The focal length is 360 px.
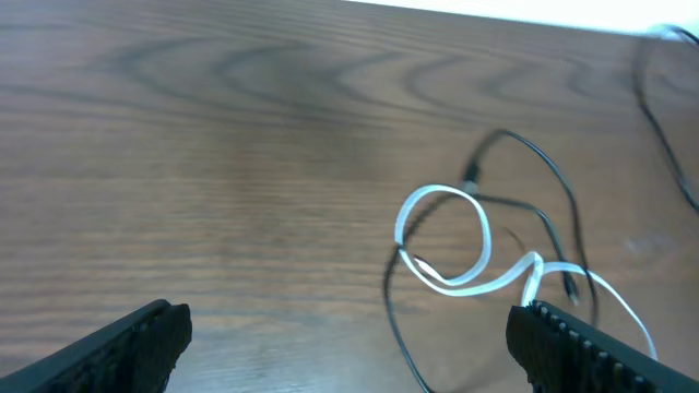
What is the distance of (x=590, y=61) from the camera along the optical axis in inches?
19.30

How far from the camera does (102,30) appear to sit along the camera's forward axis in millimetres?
332

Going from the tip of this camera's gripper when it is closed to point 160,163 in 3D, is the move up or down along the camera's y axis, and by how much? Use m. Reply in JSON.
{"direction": "up", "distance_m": 0.064}

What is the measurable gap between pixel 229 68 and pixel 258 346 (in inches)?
10.48

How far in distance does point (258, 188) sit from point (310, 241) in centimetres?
7.0

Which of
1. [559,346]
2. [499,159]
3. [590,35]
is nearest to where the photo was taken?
[559,346]

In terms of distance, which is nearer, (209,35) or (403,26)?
(209,35)

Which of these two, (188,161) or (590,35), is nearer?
(188,161)

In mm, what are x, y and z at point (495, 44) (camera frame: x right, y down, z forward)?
(184, -196, 453)

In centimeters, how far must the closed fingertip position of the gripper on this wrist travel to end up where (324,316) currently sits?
23.8

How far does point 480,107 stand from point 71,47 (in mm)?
423

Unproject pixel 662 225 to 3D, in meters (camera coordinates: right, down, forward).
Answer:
(0.398, 0.037, 0.450)

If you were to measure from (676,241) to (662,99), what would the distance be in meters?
0.210

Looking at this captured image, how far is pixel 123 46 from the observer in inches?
13.14

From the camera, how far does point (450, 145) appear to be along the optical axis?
0.398 m

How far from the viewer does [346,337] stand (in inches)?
12.63

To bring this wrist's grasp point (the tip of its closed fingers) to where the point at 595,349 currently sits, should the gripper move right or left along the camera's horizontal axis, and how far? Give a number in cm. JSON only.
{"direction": "right", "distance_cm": 4.8}

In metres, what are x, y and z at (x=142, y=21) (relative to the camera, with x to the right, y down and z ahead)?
(-0.206, -0.172, 0.344)

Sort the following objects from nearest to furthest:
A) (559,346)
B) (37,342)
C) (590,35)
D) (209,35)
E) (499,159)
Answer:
(559,346) → (37,342) → (209,35) → (499,159) → (590,35)

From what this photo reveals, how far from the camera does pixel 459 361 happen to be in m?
0.341

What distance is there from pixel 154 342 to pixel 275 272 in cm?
24.6

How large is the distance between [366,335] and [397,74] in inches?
11.03

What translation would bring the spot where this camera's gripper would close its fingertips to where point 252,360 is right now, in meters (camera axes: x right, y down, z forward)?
(-0.083, 0.105, 0.202)

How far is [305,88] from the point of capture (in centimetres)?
37.0

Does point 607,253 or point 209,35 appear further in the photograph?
point 607,253

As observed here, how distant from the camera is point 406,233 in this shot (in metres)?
0.360

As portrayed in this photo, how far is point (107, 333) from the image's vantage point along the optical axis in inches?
2.75
